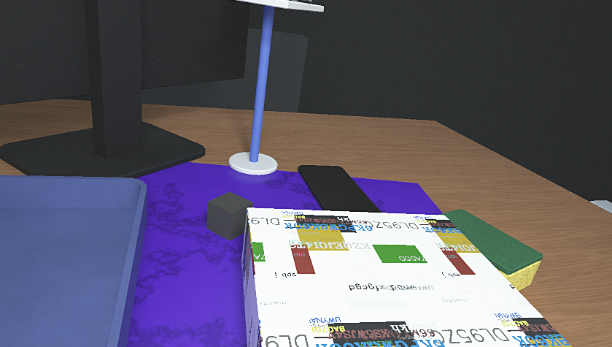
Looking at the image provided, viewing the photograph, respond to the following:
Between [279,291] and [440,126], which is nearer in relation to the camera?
[279,291]

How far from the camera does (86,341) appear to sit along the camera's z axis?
26.9 centimetres

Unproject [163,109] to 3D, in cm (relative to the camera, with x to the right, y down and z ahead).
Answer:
(-27.7, -12.4, 77.7)

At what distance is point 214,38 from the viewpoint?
0.64 m

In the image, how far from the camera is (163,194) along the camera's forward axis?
473 mm

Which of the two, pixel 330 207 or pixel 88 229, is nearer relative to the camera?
pixel 88 229

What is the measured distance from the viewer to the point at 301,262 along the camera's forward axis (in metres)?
0.29

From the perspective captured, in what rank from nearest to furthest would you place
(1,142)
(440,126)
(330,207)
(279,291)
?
(279,291)
(330,207)
(1,142)
(440,126)

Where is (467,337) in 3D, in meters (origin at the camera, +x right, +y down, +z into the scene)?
(0.100, 0.101, 0.247)

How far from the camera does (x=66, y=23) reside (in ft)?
1.46

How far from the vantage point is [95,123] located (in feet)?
1.66

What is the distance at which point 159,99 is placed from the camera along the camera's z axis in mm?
1811

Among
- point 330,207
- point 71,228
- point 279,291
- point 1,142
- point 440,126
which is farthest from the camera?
point 440,126

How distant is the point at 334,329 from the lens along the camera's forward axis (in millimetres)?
236

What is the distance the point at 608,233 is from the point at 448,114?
2.32m

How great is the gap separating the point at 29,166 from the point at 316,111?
7.508ft

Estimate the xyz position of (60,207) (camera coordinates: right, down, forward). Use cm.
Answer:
(-25.3, 3.5, 41.0)

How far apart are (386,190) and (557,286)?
23.8 centimetres

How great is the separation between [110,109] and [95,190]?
5.16 inches

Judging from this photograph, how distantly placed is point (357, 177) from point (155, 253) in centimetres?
33.2

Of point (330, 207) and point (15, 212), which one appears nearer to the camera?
point (15, 212)

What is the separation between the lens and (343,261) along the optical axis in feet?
0.99

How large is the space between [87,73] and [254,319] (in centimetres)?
39.1
